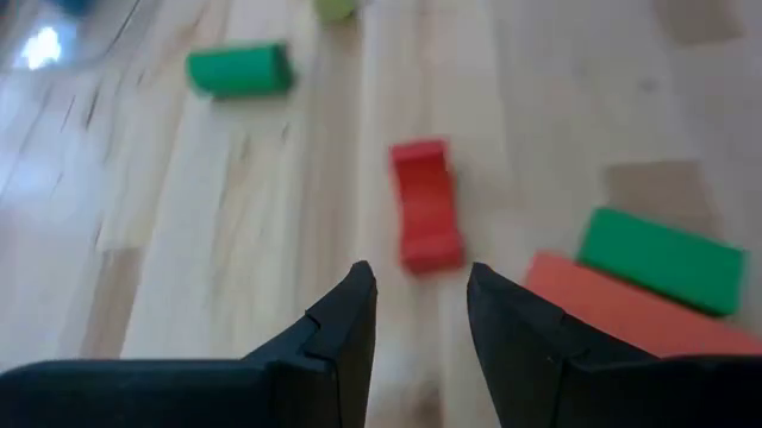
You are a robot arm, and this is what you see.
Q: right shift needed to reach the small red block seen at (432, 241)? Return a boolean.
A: true
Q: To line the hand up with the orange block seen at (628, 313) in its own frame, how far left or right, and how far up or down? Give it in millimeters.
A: right by 91 millimeters and down by 36 millimeters
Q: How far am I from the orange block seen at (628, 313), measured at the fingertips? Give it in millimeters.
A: 106 millimeters
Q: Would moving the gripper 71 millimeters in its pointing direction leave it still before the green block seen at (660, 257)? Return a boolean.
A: false
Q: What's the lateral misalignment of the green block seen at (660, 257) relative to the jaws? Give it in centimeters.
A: right by 10.9 centimeters
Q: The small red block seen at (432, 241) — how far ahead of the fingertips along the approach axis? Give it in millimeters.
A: 59 millimeters
